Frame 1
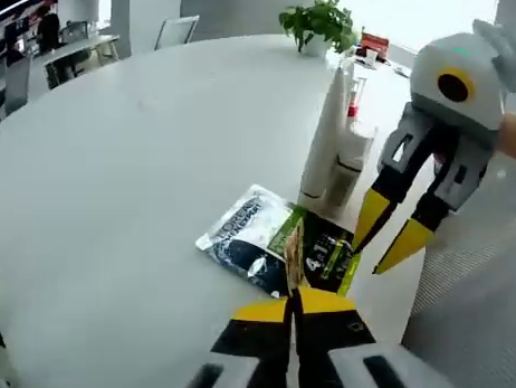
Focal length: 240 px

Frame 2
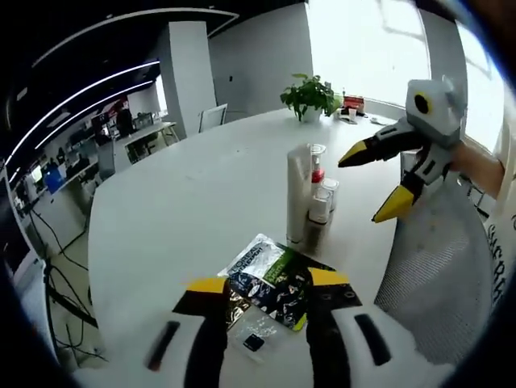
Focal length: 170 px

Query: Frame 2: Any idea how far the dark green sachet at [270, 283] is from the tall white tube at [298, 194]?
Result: around 14.5 cm
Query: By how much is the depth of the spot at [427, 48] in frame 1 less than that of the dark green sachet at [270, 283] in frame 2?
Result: 14.2 cm
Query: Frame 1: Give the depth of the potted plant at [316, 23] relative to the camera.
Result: around 79.8 cm
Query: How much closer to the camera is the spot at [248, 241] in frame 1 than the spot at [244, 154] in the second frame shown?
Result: 41.8 cm
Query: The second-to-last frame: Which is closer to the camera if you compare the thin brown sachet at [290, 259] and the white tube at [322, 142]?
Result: the thin brown sachet
